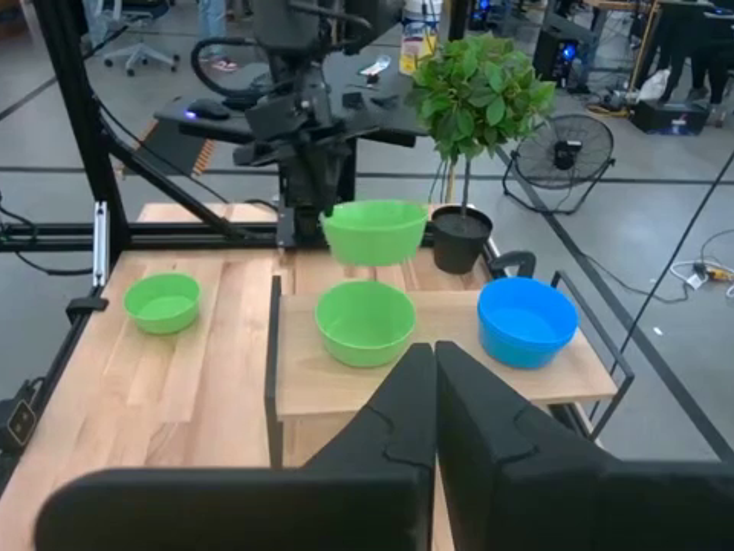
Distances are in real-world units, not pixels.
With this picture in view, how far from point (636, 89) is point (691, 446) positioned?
3.79m

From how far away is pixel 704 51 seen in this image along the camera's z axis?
13.013 ft

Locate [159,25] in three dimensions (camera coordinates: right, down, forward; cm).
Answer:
(-207.5, -250.9, 503.8)

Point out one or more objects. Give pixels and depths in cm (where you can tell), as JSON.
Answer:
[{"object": "green bowl", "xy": [372, 231]}, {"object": "raised shelf", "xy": [447, 325], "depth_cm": 64.3}]

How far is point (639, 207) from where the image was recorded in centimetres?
298.8

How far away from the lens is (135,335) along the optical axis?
0.79 meters

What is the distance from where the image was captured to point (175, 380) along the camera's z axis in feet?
2.38

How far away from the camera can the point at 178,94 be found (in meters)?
3.90

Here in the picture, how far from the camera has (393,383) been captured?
0.08 metres

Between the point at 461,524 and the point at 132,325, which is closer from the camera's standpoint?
the point at 461,524

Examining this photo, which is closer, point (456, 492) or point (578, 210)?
point (456, 492)

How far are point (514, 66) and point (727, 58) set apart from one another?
4413 millimetres

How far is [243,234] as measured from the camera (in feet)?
3.23

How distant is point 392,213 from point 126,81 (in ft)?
14.01

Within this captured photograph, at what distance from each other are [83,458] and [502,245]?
7.366 ft

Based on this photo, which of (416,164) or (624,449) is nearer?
(624,449)

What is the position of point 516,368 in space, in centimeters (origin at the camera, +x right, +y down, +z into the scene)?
(17.8, 11.0, 58.4)

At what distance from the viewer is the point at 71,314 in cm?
82.7
